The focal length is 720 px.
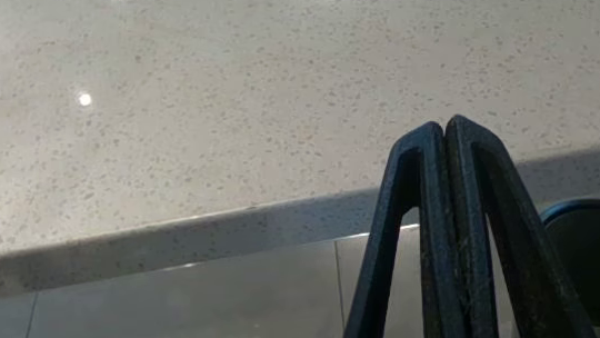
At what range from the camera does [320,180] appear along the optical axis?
390 mm

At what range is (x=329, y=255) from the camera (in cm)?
137.1

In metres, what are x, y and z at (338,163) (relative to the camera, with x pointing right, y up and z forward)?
(0.023, 0.002, 0.396)

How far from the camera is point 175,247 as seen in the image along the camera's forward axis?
404mm

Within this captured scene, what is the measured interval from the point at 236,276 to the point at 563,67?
1051 millimetres

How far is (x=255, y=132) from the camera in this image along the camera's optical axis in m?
0.43

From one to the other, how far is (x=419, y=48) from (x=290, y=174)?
12.4 centimetres

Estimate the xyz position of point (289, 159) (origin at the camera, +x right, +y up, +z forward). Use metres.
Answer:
(-0.004, 0.005, 0.406)

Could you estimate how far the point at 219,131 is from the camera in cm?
43.4

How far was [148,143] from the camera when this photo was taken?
441mm

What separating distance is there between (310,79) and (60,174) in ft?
0.52

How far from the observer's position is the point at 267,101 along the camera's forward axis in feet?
1.46

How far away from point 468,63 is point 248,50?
0.15 m

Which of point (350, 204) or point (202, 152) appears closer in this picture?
point (350, 204)

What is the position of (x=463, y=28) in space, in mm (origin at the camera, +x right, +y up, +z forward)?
(107, 91, 453)

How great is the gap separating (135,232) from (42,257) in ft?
0.18

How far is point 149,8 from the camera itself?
0.54 metres

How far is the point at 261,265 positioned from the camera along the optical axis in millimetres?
1389

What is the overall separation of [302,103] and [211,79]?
70 mm
